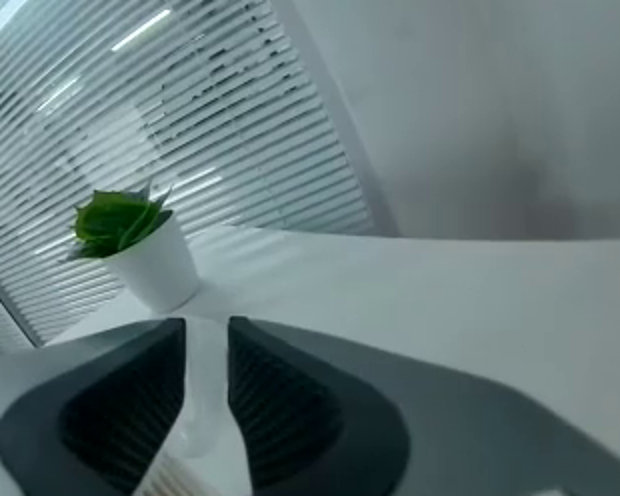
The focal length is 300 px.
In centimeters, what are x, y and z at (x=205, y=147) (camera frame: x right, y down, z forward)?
(-18.5, -18.1, 50.5)

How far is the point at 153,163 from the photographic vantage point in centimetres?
50.7

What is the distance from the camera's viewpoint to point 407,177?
54.5 centimetres

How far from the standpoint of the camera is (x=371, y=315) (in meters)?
0.249

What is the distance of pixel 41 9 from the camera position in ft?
1.018

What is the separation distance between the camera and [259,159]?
1.731ft

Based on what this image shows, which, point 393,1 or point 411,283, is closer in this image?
point 411,283

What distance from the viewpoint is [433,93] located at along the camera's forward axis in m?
0.464

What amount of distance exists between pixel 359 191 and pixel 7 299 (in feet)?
3.414

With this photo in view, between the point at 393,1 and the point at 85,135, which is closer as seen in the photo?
the point at 393,1

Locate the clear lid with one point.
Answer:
[203,413]

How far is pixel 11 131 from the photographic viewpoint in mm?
425

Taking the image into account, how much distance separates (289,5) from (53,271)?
834 millimetres

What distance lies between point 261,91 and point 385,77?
209 mm

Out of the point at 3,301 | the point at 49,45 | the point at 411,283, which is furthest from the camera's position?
the point at 3,301

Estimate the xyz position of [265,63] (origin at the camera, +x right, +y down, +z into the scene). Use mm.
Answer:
(-60, -309, 448)

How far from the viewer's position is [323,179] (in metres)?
0.561

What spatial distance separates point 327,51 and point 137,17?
0.349 metres
